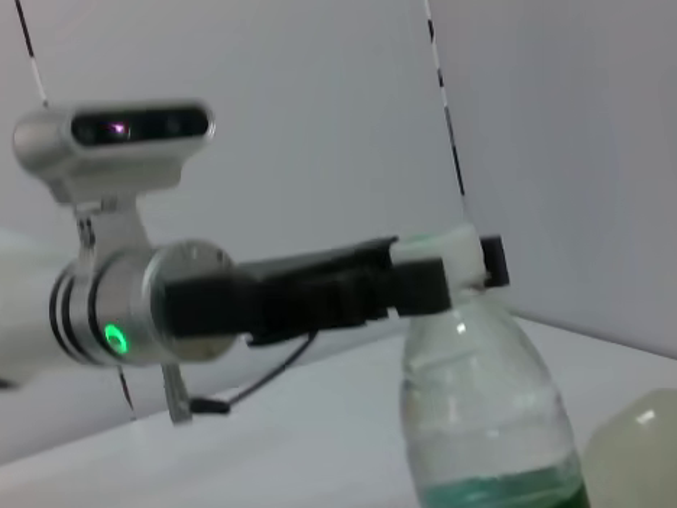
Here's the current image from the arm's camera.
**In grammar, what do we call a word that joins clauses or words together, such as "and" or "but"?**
It is called a conjunction.

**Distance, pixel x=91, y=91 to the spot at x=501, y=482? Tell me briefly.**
They're about 62.7 centimetres apart.

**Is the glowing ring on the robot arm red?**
No, it's green.

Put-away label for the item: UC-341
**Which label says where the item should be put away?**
The item should go to UC-341.

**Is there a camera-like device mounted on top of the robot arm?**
Yes, there is.

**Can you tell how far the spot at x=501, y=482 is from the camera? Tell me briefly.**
I'd estimate 30.3 centimetres.

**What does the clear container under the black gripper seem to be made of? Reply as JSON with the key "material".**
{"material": "plastic"}

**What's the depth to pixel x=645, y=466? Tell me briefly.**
Close to 47.0 centimetres.

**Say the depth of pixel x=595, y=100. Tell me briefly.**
I'd say 71.2 centimetres.

